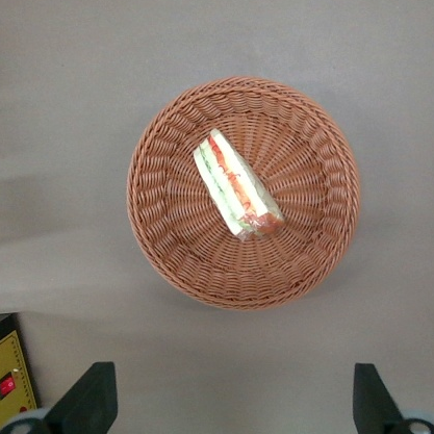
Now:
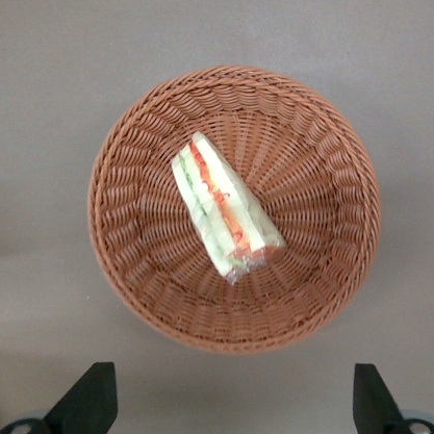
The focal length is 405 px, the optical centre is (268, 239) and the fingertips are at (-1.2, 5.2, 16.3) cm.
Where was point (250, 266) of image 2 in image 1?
[256, 228]
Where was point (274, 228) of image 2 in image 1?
[275, 204]
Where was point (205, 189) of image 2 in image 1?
[221, 172]
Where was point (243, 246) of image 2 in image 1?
[251, 212]
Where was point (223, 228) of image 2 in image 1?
[235, 200]
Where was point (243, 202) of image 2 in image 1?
[250, 180]
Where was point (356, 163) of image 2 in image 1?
[340, 153]
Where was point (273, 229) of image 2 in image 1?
[274, 204]
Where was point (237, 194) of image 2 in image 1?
[246, 174]
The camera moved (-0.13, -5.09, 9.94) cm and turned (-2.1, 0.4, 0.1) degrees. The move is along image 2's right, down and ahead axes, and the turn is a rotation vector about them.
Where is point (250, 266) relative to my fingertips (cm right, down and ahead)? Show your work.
In image 1: (256, 228)
Lens distortion: small
Corrected for the turn = (256, 228) rotated by (2.1, -0.4, -0.1) degrees = (253, 213)
Shift in y = 213 - 266 = -53 px
Pixels from centre = 213 - 239 = -26 px
Depth = (focal length * move down - pixels from centre * move ahead) / shift = (405 * (-5.09) - (-26) * 9.94) / (-53) = (-2061.45 - (-258.44)) / (-53) = -1803.01 / (-53) = 34.0 cm
Right of the camera = (x - centre x) * depth / focal length = (250 - 268) * 34.0 / 405 = -1.5 cm
Down from the camera = (y - centre y) * depth / focal length = (266 - 239) * 34.0 / 405 = 2.3 cm
From the fingertips = (right, down, depth) - fingertips = (-1.5, 2.3, 34.0) - (-1.2, 5.2, 16.3) = (-0.3, -2.9, 17.7) cm
Is that point where the fingertips would close? no
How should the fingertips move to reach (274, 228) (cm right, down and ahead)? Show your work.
In image 1: (275, 204)
Lens distortion: small
Corrected for the turn = (275, 204) rotated by (2.1, -0.4, -0.1) degrees = (272, 189)
Shift in y = 189 - 228 = -39 px
Pixels from centre = 189 - 239 = -50 px
Depth = (focal length * move down - pixels from centre * move ahead) / shift = (405 * (-5.09) - (-50) * 9.94) / (-39) = (-2061.45 - (-497)) / (-39) = -1564.45 / (-39) = 40.1 cm
Right of the camera = (x - centre x) * depth / focal length = (274 - 268) * 40.1 / 405 = 0.6 cm
Down from the camera = (y - centre y) * depth / focal length = (228 - 239) * 40.1 / 405 = -1.1 cm
From the fingertips = (right, down, depth) - fingertips = (0.6, -1.1, 40.1) - (-1.2, 5.2, 16.3) = (1.8, -6.3, 23.8) cm
Is that point where the fingertips would close? no
